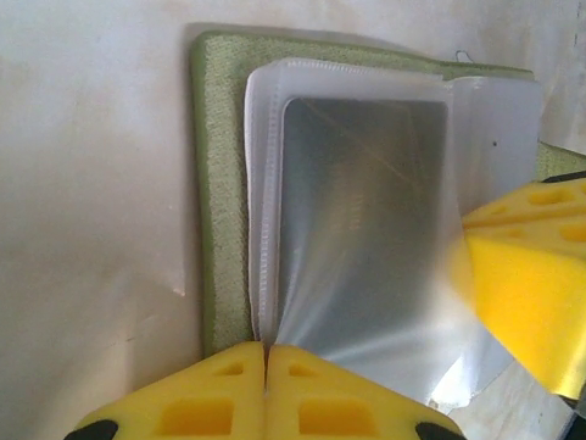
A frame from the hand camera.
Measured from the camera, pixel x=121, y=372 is 7.9 centimetres away.
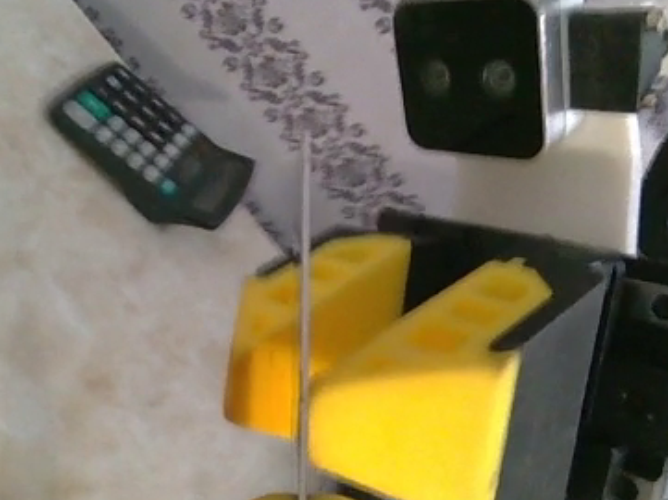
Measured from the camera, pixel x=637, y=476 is 17.4 centimetres away.
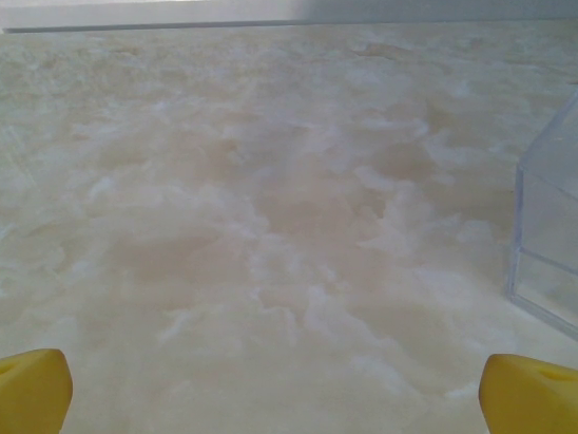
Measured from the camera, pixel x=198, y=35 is 37.3 centimetres away.
